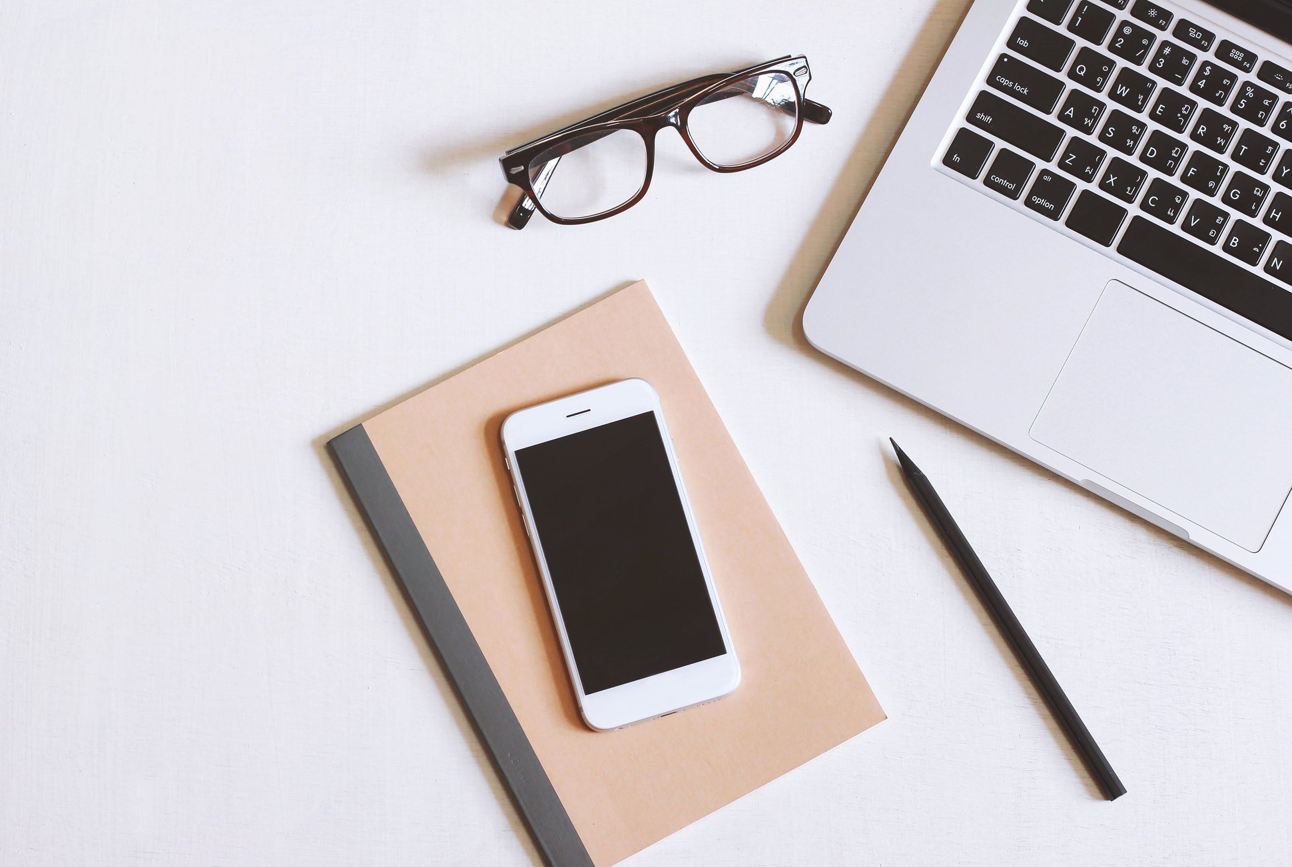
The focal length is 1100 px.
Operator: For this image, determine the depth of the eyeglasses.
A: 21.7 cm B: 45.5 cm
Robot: B
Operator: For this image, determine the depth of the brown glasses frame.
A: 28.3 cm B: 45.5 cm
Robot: B
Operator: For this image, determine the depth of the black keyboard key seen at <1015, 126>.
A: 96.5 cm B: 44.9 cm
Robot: B
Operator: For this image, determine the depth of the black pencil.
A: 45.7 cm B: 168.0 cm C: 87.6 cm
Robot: A
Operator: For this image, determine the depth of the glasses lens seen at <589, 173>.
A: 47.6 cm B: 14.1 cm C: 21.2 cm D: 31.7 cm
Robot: A
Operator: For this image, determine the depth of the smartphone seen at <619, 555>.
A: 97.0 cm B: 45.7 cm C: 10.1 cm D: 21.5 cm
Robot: B
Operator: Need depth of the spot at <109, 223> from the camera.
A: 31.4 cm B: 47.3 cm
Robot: B
